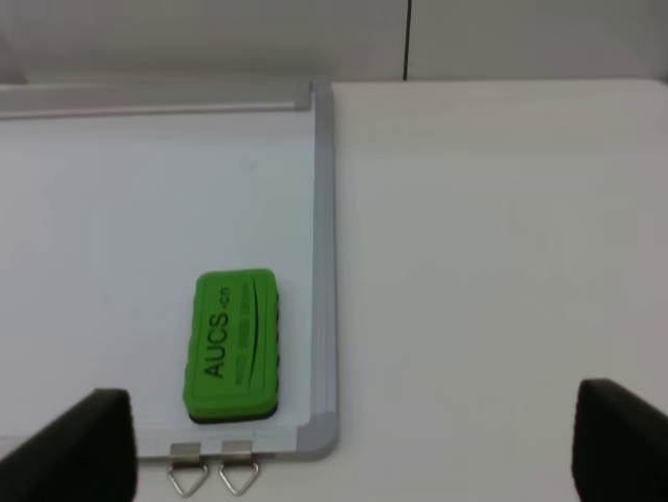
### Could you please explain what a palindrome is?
A palindrome is a word or phrase that reads the same forwards and backwards.

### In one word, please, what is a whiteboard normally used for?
Writing

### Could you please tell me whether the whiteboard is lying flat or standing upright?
Lying flat

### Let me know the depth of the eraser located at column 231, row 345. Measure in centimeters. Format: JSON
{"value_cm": 41.5}

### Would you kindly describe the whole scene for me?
A whiteboard with a grey frame rests on a pale, plain surface, with a green block marked AUCS on top of it. Two metal rings hang from clips at the board's near edge. Dark, blurry gripper fingers show at the lower left and right corners.

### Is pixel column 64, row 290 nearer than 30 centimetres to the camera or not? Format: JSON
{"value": false}

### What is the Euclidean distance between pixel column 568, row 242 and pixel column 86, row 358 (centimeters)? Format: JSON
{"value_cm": 35.8}

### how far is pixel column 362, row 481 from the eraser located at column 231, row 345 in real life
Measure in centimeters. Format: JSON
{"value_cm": 11.9}

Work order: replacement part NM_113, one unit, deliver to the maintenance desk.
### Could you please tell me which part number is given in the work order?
The part number in the work order is NM_113.

